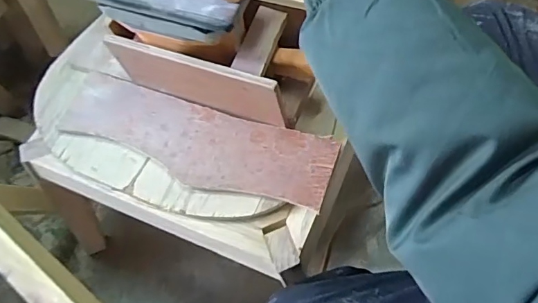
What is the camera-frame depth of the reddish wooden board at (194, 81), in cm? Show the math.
Edges: (111, 54), (281, 102)
Physical size across the view ≈ 24.1 cm
Size in the image = √((281 − 111)² + (102 − 54)²) = 177 px
Focal length ≈ 450 px
Distance from the camera = focal length × physical size / size in the image = 450 × 24.1 / 177 = 61.3 cm
